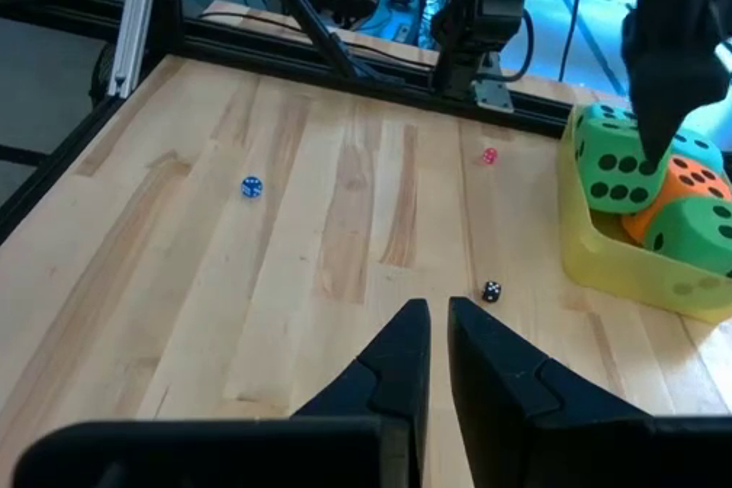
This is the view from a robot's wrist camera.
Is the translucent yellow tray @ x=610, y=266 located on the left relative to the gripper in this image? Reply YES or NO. NO
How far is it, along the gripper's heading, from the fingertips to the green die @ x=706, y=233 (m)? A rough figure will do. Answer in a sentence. The green die @ x=706, y=233 lies ahead of the gripper tips, along the gripper axis, by 0.30 meters.
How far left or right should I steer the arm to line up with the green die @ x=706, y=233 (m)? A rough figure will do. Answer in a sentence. Taken left-right from the claw, the green die @ x=706, y=233 is located 0.26 meters right.
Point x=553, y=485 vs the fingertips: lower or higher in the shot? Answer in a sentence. Point x=553, y=485 is lower in the shot.
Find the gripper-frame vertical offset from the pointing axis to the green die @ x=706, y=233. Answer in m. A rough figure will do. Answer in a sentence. For the arm to point straight at the green die @ x=706, y=233, its up/down shift in the end effector's frame is 0.08 meters down.
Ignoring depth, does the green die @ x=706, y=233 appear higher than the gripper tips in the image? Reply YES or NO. YES.
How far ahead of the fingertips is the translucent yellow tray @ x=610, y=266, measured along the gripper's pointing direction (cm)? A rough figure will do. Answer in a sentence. The fingertips would come level with the translucent yellow tray @ x=610, y=266 after a forward move of 31 centimeters.
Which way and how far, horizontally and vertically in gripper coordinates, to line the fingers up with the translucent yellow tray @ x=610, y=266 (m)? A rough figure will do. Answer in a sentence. To line the gripper up with the translucent yellow tray @ x=610, y=266 in its own frame, it should move 0.18 meters right and 0.12 meters down.
